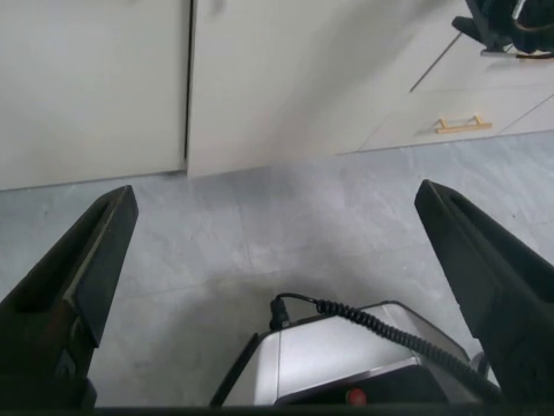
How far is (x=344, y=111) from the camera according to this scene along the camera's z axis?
2.446ft

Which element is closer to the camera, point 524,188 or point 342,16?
point 342,16

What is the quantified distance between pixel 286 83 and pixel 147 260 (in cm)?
47.1

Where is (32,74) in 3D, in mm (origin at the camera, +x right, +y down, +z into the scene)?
(-301, -165, 447)

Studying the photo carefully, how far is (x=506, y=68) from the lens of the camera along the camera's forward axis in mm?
753

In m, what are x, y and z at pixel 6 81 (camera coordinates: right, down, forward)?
(-0.334, -0.156, 0.444)

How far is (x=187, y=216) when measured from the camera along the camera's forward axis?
855 mm

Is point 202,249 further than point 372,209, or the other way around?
point 372,209

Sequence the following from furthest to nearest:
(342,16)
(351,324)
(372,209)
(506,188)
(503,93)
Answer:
1. (506,188)
2. (372,209)
3. (503,93)
4. (351,324)
5. (342,16)

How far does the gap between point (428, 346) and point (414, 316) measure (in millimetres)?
51

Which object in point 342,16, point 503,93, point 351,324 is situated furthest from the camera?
point 503,93

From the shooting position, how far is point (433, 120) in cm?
88.6

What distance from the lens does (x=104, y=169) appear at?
2.293ft

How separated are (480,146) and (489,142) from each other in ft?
0.130

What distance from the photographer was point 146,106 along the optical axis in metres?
0.566

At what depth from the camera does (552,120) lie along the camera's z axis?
101.4 centimetres

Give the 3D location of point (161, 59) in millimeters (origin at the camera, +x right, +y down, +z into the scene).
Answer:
(-152, -194, 488)

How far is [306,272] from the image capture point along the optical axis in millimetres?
885

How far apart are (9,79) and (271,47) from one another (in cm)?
33.8

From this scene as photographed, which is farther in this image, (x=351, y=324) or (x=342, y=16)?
(x=351, y=324)

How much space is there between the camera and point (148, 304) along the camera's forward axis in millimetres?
770

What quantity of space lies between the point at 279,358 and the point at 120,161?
45.0 centimetres

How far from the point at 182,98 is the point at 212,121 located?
0.089m
